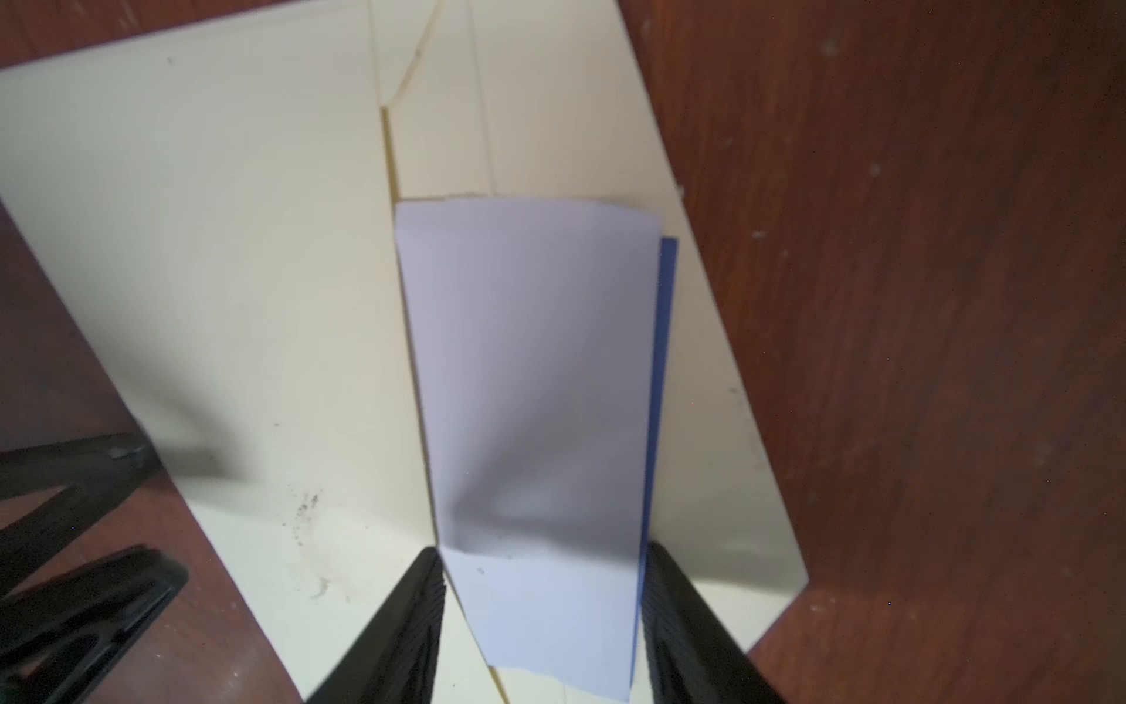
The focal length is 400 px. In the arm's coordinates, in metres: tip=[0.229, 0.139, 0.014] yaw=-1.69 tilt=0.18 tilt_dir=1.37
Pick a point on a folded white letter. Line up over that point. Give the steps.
Folded white letter: at (529, 365)
Going straight down, the gripper lands at: (538, 554)
Gap right in the image ≈ -0.002 m
Gap up in the image ≈ 0.049 m
Image right, in the arm's axes = (cos(yaw), sin(yaw)) = (cos(-1.69), sin(-1.69)) = (-0.119, -0.993)
Image up, in the arm's axes = (-sin(yaw), cos(yaw)) = (0.993, -0.119)
Move = gap right × image right + gap up × image up = -0.002 × (-0.119, -0.993) + 0.049 × (0.993, -0.119) = (0.049, -0.004) m
Target = tip + move = (0.229, 0.139) + (0.049, -0.004) = (0.278, 0.135) m
Length of the move = √(0.049² + (-0.004)²) = 0.049 m
Lined up already (within 0.02 m)? 0.049 ≥ 0.02, so no
